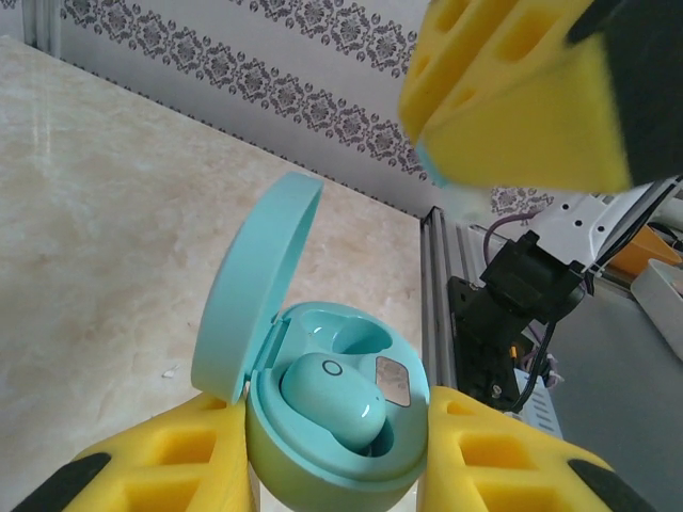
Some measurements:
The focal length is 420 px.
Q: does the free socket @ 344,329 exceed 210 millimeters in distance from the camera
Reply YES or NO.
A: NO
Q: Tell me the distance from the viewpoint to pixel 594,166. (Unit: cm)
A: About 7.8 centimeters from the camera.
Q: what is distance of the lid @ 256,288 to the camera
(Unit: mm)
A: Approximately 69 millimeters.
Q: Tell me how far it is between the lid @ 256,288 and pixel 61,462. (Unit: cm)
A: I get 26.1 centimeters.
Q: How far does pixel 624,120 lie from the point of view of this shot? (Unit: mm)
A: Roughly 71 millimeters.
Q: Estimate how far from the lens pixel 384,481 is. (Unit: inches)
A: Looks like 2.9 inches.
